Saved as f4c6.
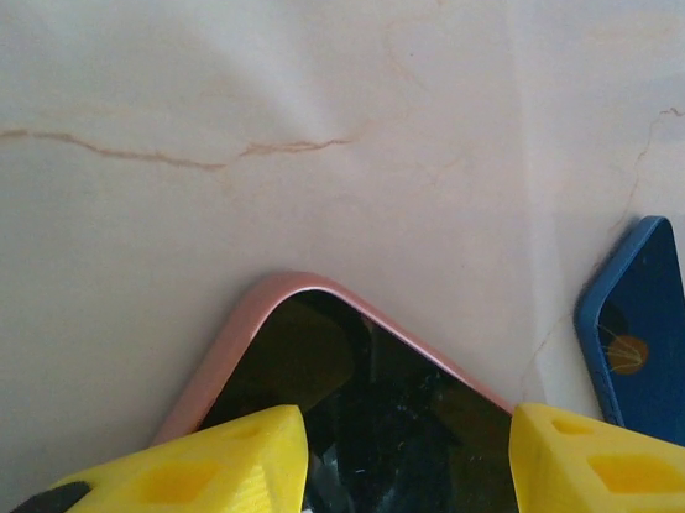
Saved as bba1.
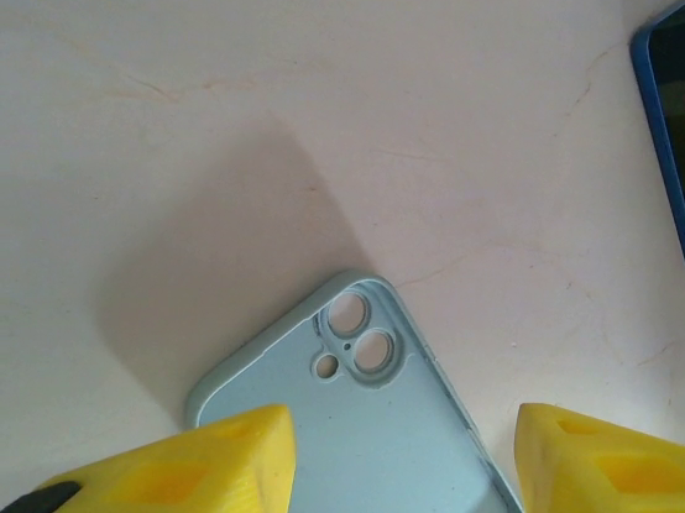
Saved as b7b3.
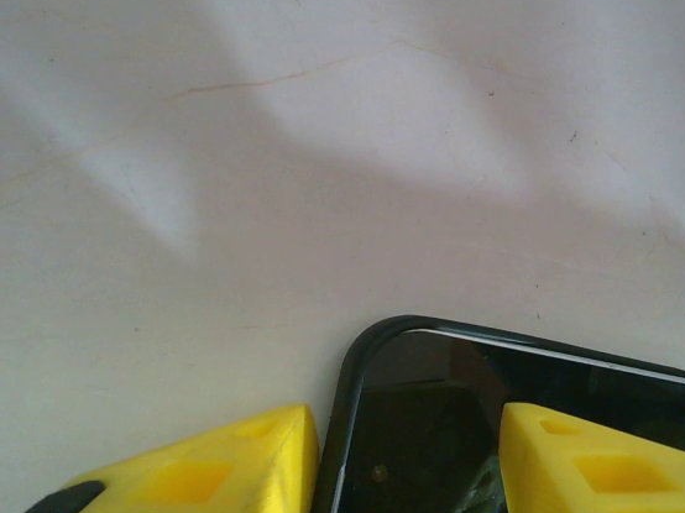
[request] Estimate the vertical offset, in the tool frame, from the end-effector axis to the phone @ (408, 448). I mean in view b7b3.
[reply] down: 0.010 meters
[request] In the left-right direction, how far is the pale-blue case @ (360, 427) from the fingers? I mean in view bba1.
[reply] left: 0.015 meters
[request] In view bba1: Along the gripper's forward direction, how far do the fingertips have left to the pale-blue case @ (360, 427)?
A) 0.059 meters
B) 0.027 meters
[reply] A
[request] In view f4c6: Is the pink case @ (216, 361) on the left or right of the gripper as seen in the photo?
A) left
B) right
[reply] A
